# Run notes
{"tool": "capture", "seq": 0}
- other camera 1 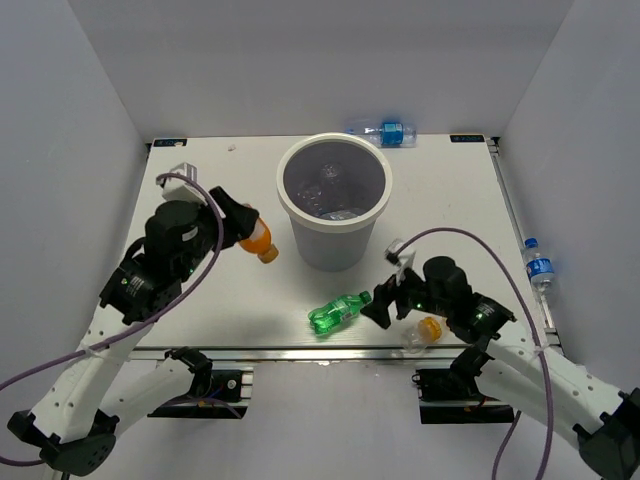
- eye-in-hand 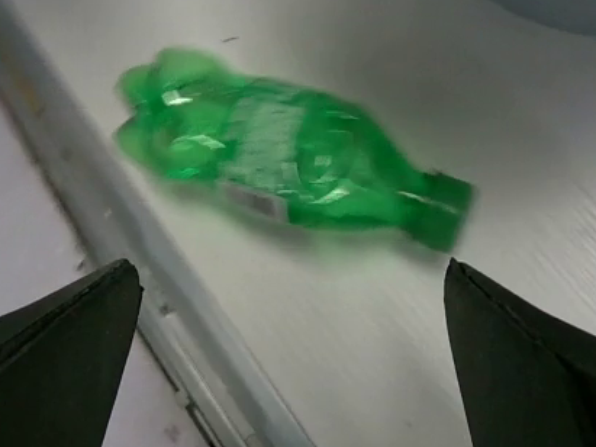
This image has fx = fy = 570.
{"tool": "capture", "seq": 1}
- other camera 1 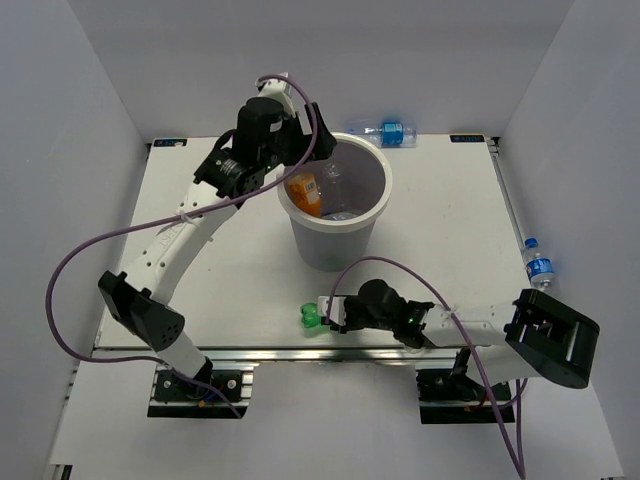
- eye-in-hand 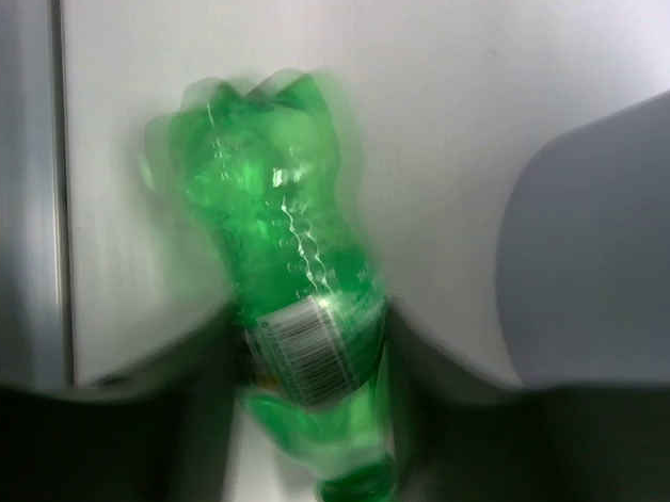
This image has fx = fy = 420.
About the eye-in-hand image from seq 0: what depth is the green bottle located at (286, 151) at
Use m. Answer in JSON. {"result_m": 0.227}
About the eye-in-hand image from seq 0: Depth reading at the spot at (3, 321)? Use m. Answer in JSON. {"result_m": 0.102}
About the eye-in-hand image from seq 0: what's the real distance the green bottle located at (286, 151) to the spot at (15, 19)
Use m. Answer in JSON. {"result_m": 0.233}
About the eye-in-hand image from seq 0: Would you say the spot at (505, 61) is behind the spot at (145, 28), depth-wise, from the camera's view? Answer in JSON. {"result": false}
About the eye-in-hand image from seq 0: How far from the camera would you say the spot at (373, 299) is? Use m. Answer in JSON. {"result_m": 0.260}
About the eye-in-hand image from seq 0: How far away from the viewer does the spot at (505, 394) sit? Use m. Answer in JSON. {"result_m": 0.101}
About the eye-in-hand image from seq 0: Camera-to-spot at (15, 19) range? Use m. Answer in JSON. {"result_m": 0.351}
